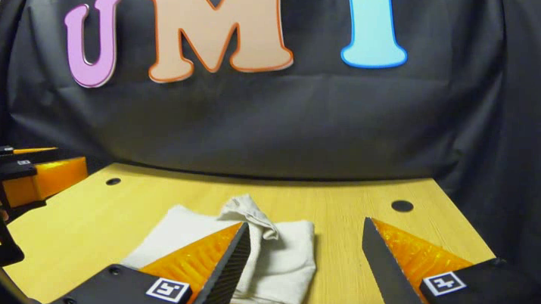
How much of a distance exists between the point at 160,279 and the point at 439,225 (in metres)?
0.542

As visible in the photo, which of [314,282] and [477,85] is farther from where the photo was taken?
[477,85]

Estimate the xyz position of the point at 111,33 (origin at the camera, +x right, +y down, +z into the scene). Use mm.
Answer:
(-495, -369, 520)

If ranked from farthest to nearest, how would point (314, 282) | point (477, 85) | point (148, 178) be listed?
point (148, 178)
point (477, 85)
point (314, 282)

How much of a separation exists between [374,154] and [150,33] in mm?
727

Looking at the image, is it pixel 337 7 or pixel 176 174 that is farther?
pixel 176 174

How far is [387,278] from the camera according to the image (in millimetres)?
92

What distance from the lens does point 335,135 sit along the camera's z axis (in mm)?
603

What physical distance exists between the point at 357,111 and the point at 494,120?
46.7cm

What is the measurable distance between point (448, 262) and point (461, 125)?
666 millimetres

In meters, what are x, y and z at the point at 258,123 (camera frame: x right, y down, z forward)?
(-0.032, -0.083, 0.624)

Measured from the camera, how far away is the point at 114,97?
2.051ft

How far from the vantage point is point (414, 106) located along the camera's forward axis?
528mm

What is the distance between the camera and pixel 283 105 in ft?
1.955

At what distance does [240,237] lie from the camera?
0.440ft

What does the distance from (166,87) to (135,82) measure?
0.111 m

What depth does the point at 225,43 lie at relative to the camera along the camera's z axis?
0.534 meters

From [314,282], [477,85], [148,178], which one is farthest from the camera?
[148,178]

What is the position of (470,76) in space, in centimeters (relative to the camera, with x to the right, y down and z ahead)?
(54.0, -22.1, 45.9)

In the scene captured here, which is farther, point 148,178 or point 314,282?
point 148,178

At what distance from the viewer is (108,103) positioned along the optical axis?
2.077 ft

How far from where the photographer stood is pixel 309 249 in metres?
0.387

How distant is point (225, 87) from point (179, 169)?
0.371 m
